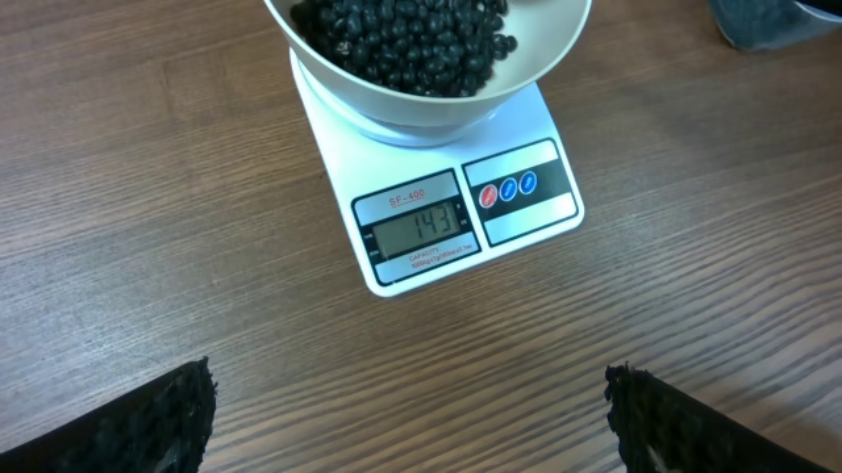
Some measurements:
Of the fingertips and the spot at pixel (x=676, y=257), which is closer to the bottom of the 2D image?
The fingertips.

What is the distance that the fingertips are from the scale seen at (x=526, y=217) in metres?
0.197 m.

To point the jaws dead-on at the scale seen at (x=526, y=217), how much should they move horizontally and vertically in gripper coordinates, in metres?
0.068 m right and 0.037 m down.

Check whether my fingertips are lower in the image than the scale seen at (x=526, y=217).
Yes.

